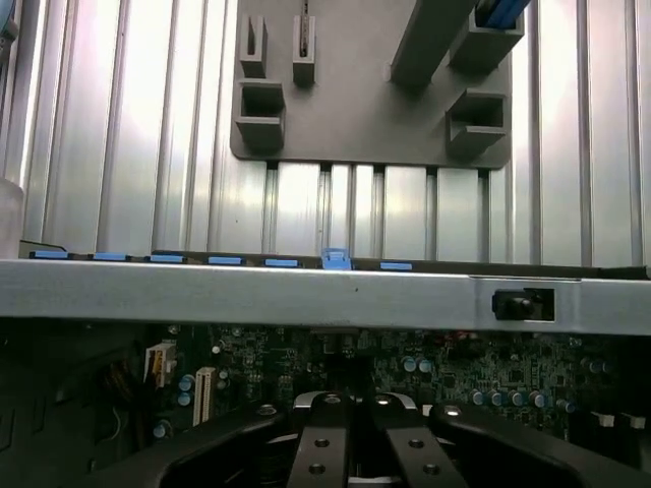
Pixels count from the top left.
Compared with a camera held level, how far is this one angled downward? Approximately 83°
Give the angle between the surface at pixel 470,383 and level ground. Approximately 2°
